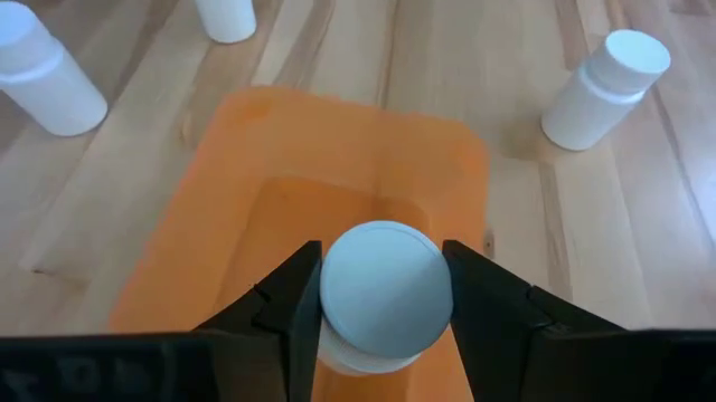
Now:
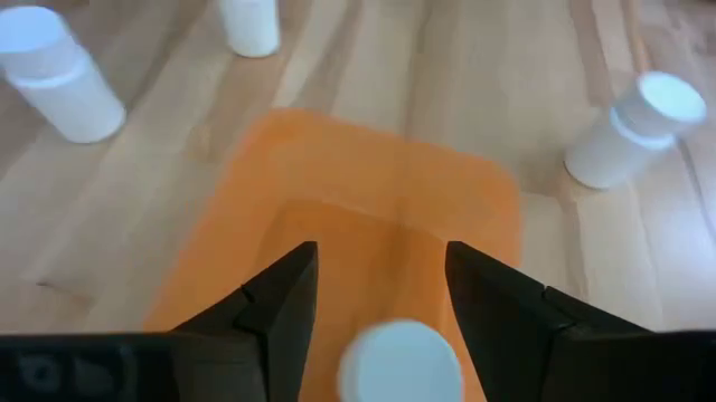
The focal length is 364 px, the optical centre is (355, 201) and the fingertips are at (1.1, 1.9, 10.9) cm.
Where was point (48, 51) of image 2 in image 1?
[21, 46]
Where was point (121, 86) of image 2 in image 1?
[102, 79]
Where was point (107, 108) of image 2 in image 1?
[90, 101]
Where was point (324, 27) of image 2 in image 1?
[301, 7]
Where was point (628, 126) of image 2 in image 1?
[598, 85]
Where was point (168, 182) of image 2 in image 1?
[152, 169]
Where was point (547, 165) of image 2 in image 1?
[525, 130]
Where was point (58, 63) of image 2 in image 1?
[33, 57]
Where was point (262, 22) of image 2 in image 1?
[236, 10]
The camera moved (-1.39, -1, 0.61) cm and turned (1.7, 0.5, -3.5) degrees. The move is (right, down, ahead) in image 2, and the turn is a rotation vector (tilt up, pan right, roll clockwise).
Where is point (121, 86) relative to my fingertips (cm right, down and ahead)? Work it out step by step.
Match in image 1: (102, 79)
Lens distortion: small
With the camera's turn undone = (102, 79) rotated by (-1.7, -0.5, 3.5) degrees = (107, 75)
Parallax in x = 107 - 121 = -14 px
Pixels from centre = 107 - 355 = -248 px
Depth = (focal length × move right - pixels from centre × move ahead) / parallax = (364 × (-1.39) - (-248) × 0.61) / (-14) = (-505.96 - (-151.28)) / (-14) = -354.68 / (-14) = 25.3 cm
Right of the camera ≈ -16.4 cm
Down from the camera ≈ -8.1 cm
Offset = (right, down, depth) - fingertips = (-16.4, -8.1, 25.3) - (1.1, 1.9, 10.9) = (-17.5, -10.0, 14.4) cm
Between the fingers? no
